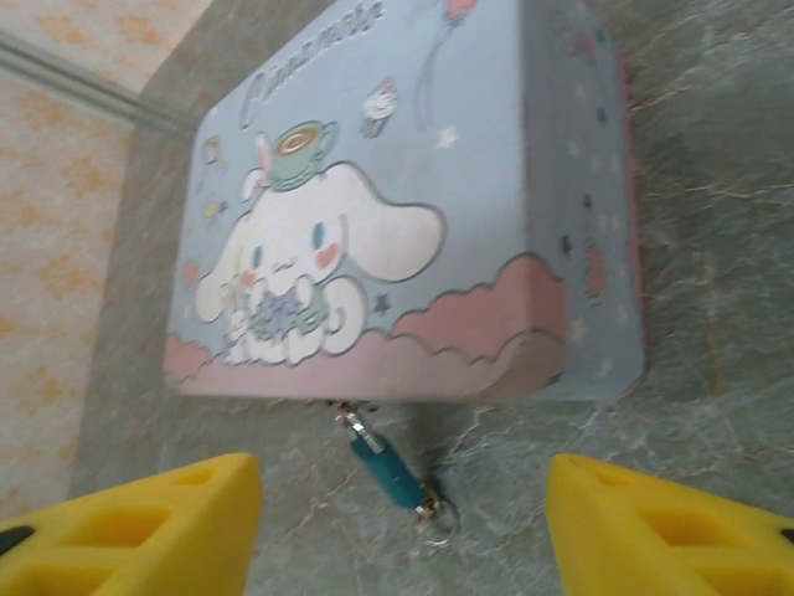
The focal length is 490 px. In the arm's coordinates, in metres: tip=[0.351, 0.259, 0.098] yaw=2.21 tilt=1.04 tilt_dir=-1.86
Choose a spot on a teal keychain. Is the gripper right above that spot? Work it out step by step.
Teal keychain: at (388, 469)
Going straight down, the gripper lands at: (593, 465)
Error right in the picture ≈ -0.058 m
Error up in the picture ≈ -0.002 m
Picture right, in the arm's axes = (cos(yaw), sin(yaw)) = (cos(2.21), sin(2.21)) = (-0.597, 0.803)
Picture up, in the arm's axes = (-sin(yaw), cos(yaw)) = (-0.803, -0.597)
Move = error right · picture right + error up · picture up = -0.058 · (-0.597, 0.803) + (-0.002) · (-0.803, -0.597) = (0.036, -0.045) m
Target = tip + move = (0.351, 0.259) + (0.036, -0.045) = (0.387, 0.214) m
Length of the move = √(0.036² + (-0.045)²) = 0.058 m
Lined up (within 0.02 m)? 0.058 ≥ 0.02, so no
